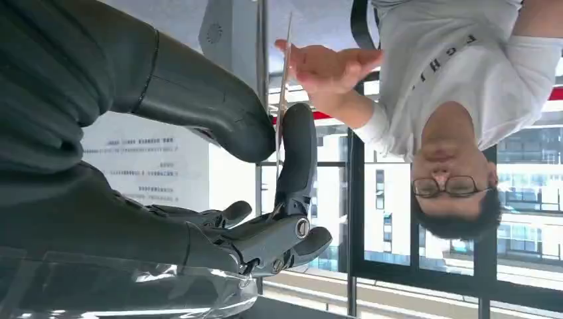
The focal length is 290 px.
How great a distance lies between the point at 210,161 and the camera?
3372mm

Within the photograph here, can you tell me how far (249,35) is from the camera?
1396 millimetres

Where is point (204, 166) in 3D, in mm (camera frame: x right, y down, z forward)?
(-912, 58, 3391)

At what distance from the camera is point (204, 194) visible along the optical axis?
3.38 meters

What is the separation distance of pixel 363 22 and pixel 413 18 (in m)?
0.22

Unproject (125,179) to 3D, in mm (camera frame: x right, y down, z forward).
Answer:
(-2104, 235, 3829)

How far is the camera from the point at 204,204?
338.7 cm

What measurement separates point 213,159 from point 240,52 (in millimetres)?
2233

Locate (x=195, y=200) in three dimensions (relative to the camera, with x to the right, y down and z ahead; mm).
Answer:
(-1035, 463, 3431)

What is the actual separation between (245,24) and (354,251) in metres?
2.53

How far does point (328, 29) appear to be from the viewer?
240.7cm

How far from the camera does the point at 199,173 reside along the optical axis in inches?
134.45

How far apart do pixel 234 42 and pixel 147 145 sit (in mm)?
2886

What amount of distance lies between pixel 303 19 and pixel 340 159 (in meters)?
1.90

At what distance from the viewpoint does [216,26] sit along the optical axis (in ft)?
4.30

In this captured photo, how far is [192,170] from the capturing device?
3452 millimetres

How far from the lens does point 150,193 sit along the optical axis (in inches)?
144.56
